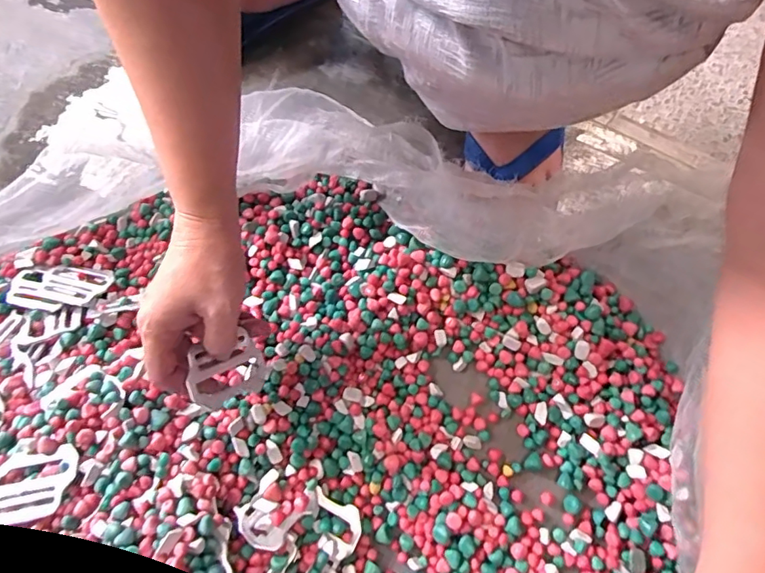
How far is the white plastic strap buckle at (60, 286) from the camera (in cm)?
45.3
